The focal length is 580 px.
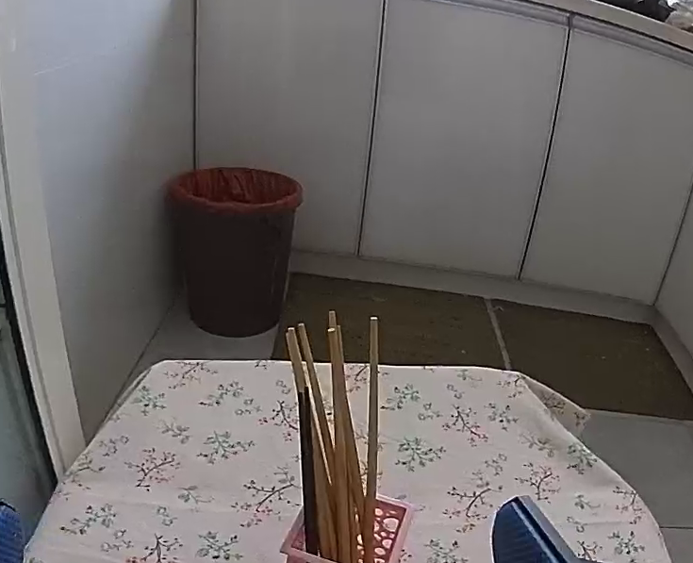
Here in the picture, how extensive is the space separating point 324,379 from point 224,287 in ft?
1.743

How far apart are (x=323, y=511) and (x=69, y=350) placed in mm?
549

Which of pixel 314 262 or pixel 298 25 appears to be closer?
pixel 298 25

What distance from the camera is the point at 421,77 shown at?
119.6 centimetres

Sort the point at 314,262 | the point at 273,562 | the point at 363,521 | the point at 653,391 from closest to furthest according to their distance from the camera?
the point at 363,521, the point at 273,562, the point at 653,391, the point at 314,262

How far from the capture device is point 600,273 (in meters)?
1.384

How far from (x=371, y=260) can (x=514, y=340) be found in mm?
390

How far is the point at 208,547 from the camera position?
0.454 meters

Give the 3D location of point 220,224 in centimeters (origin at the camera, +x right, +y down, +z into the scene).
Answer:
(-23.3, -10.8, 106.6)

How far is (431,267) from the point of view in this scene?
4.628ft

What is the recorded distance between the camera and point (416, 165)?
129.0cm

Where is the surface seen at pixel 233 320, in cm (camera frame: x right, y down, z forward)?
(-23.4, 7.9, 119.1)

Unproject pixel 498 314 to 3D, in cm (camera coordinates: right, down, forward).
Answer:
(37.6, 7.5, 140.6)

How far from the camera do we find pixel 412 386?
0.672 metres

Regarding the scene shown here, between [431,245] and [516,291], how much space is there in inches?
10.20

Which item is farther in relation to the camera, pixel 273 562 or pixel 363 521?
pixel 273 562

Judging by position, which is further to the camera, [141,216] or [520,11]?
[520,11]

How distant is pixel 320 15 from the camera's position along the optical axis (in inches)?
45.03

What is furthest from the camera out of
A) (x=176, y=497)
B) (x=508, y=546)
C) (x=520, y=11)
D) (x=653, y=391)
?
(x=653, y=391)

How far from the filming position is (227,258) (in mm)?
1108

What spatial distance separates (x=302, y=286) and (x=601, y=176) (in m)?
0.769

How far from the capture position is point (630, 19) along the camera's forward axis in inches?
42.47

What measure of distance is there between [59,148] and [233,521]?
51.4cm
